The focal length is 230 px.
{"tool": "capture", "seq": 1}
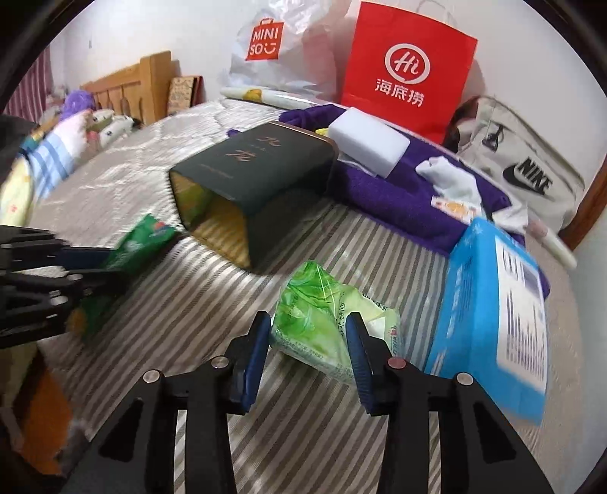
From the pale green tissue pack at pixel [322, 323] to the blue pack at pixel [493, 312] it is 4.0 inches.
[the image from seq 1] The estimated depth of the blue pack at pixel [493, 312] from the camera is 4.0 inches.
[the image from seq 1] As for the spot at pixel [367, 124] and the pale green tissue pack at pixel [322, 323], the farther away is the spot at pixel [367, 124].
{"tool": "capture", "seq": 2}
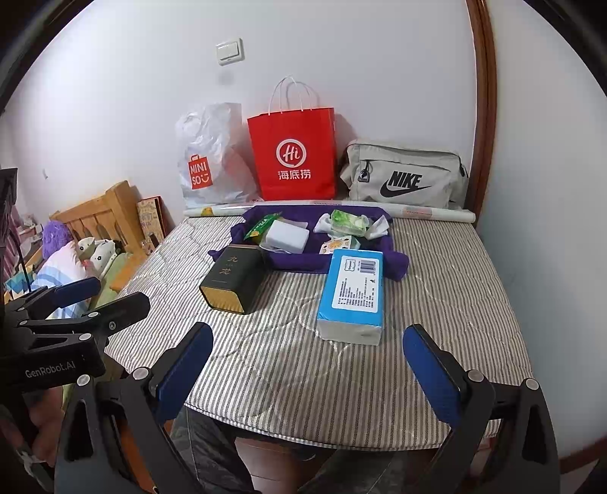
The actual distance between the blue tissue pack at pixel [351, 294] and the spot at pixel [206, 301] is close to 10.2 inches.
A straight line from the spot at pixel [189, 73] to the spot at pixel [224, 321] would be 32.0 inches long.
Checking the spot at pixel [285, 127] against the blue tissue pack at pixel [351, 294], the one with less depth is the blue tissue pack at pixel [351, 294].
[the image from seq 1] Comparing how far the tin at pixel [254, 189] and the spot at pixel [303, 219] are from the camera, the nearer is the tin at pixel [254, 189].
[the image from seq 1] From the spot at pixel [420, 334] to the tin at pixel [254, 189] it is 5.9 inches.
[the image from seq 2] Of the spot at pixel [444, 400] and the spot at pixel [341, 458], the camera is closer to the spot at pixel [444, 400].
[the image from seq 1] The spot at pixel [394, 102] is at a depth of 14.0 inches.
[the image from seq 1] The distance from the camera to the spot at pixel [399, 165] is 11.8 inches.
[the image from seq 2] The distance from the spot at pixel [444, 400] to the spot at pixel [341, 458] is 15.2 inches.
